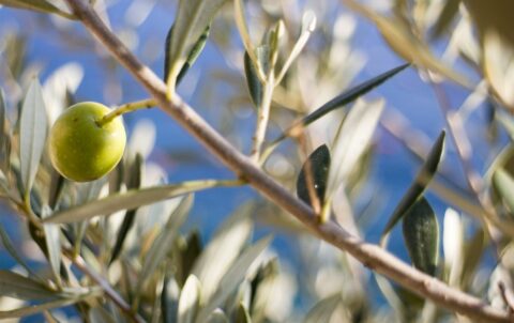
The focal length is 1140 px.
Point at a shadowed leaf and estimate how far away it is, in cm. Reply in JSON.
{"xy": [342, 101], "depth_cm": 29.4}
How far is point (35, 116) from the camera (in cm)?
31.1
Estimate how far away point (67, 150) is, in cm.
29.2
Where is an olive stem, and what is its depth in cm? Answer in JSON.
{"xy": [126, 109], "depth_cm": 27.9}
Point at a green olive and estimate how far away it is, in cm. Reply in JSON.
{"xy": [86, 142], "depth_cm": 29.3}
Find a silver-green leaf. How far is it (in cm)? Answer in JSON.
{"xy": [32, 135], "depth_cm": 31.0}
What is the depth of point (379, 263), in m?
0.26
